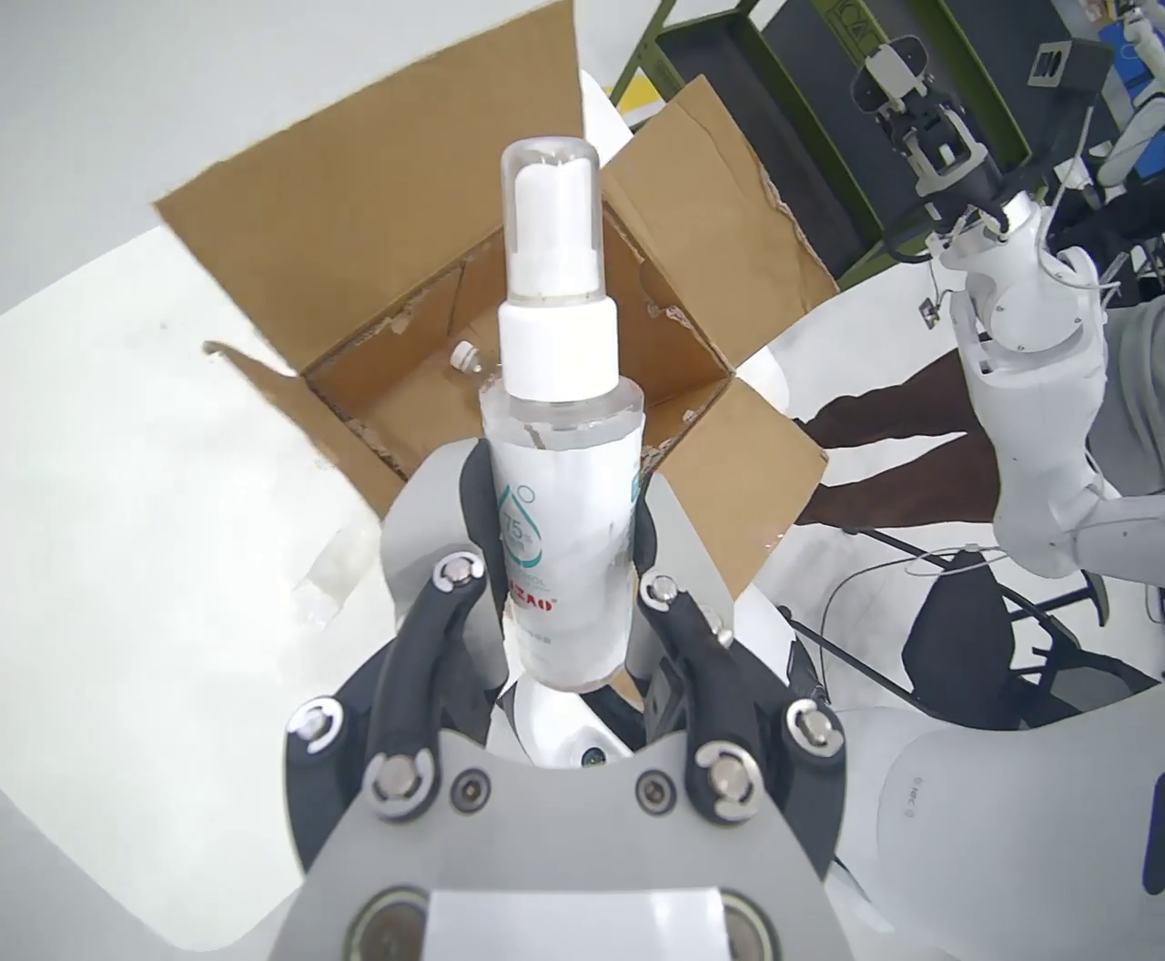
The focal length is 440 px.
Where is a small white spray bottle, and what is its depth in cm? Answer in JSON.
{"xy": [560, 415], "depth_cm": 9.5}
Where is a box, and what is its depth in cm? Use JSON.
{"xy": [353, 231], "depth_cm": 26.6}
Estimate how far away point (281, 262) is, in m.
0.245
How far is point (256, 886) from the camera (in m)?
0.383
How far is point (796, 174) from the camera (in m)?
1.000
